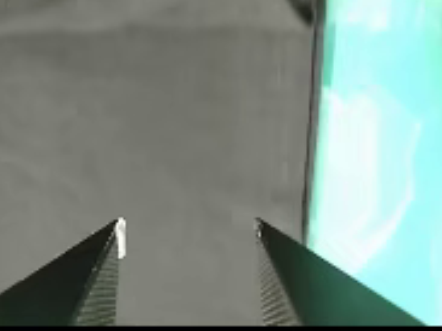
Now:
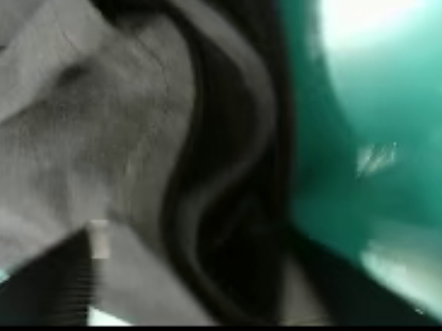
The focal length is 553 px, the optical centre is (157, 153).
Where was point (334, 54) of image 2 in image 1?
[337, 31]
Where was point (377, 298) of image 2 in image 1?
on the gripper
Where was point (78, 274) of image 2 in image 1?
on the gripper
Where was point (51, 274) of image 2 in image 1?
on the gripper
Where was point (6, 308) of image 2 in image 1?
on the gripper
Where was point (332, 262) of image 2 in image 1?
on the gripper
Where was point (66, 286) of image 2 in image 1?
on the gripper
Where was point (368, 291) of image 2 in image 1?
on the gripper
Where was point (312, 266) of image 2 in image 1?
on the gripper
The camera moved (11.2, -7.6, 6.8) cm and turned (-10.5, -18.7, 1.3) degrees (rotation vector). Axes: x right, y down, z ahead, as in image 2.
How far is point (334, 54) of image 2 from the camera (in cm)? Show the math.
In image 1: (337, 31)
Lens distortion: small
With the camera's turn undone = (337, 31) rotated by (10.5, 18.7, -1.3) degrees = (588, -126)
Disparity in x = 588 − 334 = 254 px
Pixels from centre = 588 − 157 = 431 px
Depth = (focal length × move right − pixels from centre × move ahead) ÷ disparity = (553 × 11.2 − 431 × 6.8) ÷ 254 = (6193.6 − 2930.8) ÷ 254 = 3262.8 ÷ 254 = 12.8 cm
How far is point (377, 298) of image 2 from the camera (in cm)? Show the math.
In image 1: it moves with the camera, so can't triangulate
Depth by eye ≈ 11.5 cm
